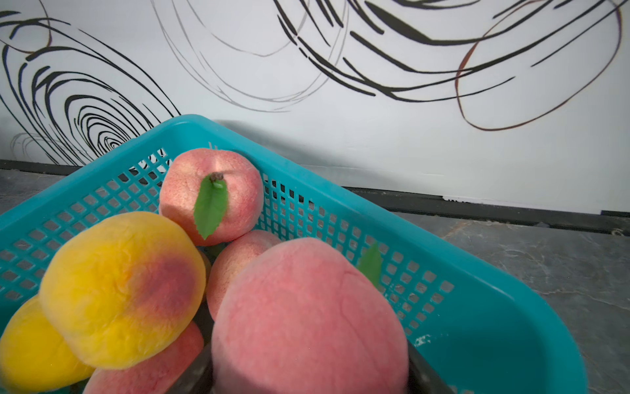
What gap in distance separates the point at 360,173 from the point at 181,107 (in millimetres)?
268

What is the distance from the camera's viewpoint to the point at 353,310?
6.7cm

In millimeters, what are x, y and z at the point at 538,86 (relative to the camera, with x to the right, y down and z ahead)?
(232, -102, 220)

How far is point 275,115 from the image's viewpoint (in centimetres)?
29.2

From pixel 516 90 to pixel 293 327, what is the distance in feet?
1.005

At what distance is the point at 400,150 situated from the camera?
290mm

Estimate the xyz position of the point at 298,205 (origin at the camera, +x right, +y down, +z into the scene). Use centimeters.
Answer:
(-0.8, 0.8, 19.2)

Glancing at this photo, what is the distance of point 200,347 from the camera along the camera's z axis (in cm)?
16.4

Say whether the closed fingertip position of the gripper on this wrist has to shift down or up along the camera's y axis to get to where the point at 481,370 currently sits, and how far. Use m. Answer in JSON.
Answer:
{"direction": "down", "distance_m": 0.047}

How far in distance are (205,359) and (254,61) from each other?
265mm

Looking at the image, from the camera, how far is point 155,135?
0.229 m

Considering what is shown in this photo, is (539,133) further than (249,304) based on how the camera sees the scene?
Yes

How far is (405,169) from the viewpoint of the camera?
30.4 centimetres

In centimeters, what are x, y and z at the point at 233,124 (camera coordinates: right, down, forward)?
(-10.7, -9.4, 31.3)

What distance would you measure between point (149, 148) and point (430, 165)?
13.19 inches

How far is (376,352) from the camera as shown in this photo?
63mm

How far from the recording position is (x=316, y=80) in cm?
25.5

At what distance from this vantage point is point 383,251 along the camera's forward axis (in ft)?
0.520

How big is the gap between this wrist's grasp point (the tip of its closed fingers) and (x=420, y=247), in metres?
0.085

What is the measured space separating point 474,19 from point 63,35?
17.86 inches

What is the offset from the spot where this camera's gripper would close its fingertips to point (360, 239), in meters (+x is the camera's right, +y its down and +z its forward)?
(0.039, -0.020, 0.071)

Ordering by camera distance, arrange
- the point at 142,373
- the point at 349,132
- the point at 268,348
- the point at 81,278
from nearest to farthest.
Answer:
the point at 268,348 → the point at 81,278 → the point at 142,373 → the point at 349,132

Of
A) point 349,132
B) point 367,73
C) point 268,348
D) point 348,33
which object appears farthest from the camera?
point 349,132

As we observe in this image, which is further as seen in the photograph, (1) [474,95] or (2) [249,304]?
(1) [474,95]

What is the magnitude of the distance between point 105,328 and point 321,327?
0.108 meters

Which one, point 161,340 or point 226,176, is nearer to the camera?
point 161,340

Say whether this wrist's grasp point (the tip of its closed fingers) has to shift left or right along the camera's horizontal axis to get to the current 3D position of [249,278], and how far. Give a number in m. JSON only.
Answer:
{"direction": "left", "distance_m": 0.021}
